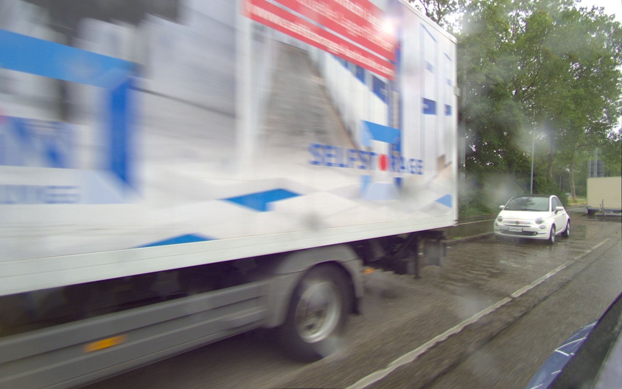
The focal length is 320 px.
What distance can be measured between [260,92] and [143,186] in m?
1.05

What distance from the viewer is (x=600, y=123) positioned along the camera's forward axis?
37.7 meters

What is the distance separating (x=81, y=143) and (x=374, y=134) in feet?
8.46

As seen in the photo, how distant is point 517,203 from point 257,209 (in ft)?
42.6

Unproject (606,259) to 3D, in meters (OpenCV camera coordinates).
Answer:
(6.87, 1.51, 7.38)

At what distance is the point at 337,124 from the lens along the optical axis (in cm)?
301

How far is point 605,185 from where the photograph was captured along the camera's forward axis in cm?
2207

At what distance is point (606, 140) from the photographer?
131ft

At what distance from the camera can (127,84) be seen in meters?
1.81

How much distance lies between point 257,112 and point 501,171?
2915 cm

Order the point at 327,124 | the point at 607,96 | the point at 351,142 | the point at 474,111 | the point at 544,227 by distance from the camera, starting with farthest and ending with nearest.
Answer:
the point at 607,96
the point at 474,111
the point at 544,227
the point at 351,142
the point at 327,124

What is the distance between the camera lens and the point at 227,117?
2264mm

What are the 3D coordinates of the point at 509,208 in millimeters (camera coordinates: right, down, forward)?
(6818, 583, 10835)

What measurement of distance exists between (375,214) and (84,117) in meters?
2.62

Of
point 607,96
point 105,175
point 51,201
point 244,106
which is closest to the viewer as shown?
point 51,201

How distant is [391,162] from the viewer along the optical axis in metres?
3.63

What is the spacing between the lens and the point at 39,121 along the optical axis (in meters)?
1.57

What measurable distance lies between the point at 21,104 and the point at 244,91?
1.25m

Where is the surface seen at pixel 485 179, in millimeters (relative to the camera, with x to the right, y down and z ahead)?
(11974, -728, 21550)

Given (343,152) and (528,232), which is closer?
(343,152)

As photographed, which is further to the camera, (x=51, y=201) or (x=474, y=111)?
(x=474, y=111)

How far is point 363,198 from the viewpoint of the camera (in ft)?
10.7

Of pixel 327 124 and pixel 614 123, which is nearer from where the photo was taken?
pixel 327 124
